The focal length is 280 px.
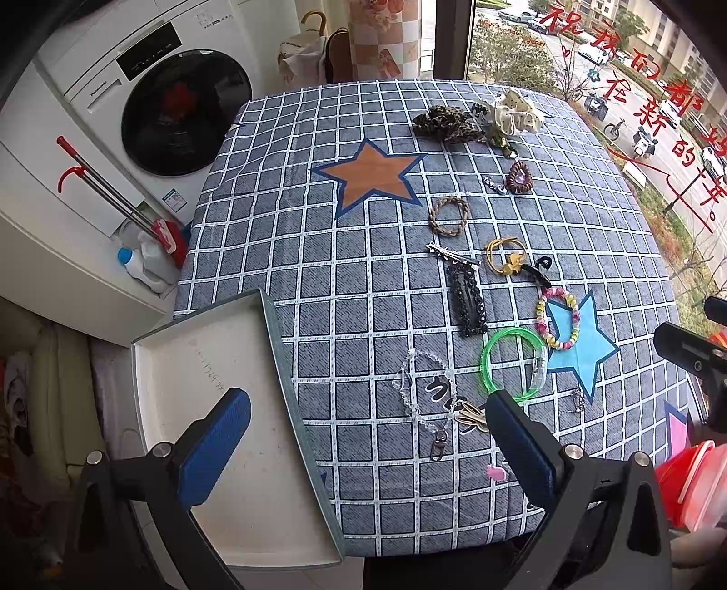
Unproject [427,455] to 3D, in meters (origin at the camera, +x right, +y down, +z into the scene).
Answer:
(0.060, 0.143, 0.246)

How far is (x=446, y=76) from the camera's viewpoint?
696mm

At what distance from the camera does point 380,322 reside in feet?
0.956

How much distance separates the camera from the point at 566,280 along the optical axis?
0.936ft

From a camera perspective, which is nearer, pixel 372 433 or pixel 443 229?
pixel 372 433

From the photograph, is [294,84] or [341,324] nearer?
[341,324]

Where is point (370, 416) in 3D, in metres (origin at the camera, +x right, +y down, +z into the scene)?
(0.004, 0.105, 0.263)

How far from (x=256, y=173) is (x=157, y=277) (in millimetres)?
900

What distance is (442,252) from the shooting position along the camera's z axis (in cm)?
30.4

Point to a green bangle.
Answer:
(513, 363)

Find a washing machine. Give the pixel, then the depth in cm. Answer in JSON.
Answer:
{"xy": [172, 108], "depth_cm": 59.3}

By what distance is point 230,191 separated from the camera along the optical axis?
364 millimetres

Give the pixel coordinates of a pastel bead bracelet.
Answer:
[557,320]

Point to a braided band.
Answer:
[449, 215]

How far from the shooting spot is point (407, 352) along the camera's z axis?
0.276 meters

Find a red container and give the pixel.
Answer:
[695, 481]

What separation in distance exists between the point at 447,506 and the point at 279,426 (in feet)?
0.635

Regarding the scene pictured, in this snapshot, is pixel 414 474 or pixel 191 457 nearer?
pixel 191 457

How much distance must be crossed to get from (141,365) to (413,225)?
1.313 ft

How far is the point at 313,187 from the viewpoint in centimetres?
35.6

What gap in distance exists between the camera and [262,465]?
0.250 meters

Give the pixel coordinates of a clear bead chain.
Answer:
(418, 395)

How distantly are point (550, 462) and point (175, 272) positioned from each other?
125.0cm
